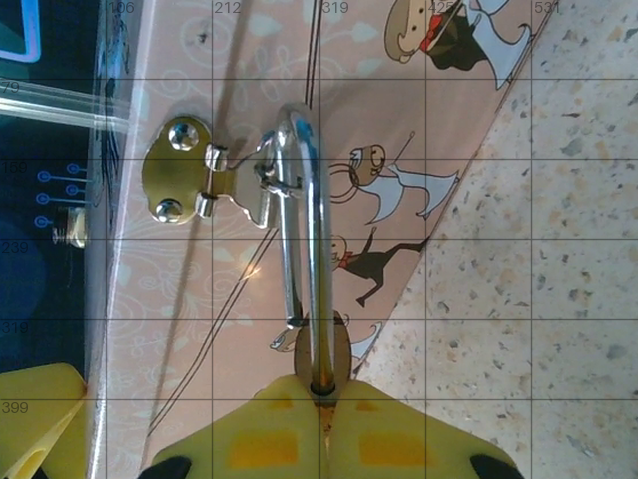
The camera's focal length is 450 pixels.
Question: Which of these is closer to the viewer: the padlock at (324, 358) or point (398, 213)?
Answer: the padlock at (324, 358)

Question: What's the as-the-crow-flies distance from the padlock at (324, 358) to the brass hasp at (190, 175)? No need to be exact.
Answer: about 4 cm

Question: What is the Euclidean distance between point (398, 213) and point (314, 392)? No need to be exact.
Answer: about 6 cm

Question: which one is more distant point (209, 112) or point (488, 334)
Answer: point (488, 334)

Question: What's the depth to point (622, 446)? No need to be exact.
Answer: about 8 cm

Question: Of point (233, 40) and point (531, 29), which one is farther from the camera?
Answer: point (531, 29)

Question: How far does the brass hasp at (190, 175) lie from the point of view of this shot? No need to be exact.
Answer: about 9 cm

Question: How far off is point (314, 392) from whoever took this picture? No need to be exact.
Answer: about 9 cm

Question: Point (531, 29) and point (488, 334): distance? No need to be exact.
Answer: about 7 cm

